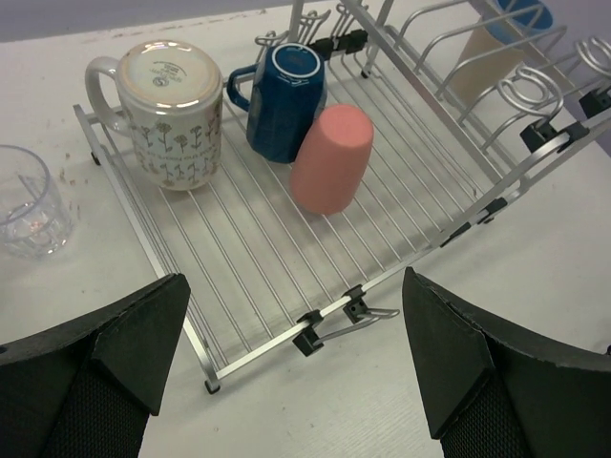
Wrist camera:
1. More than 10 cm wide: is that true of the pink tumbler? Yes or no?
No
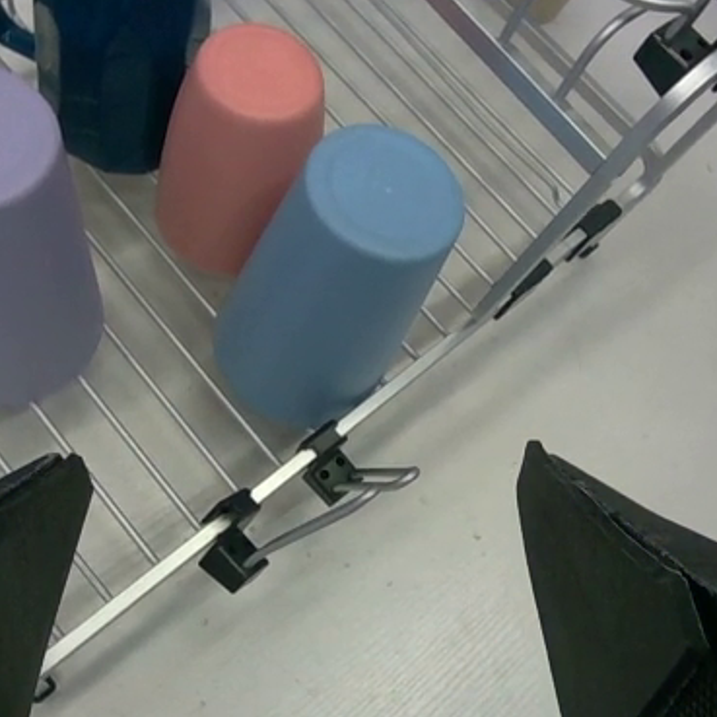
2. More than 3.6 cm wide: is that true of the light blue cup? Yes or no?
Yes
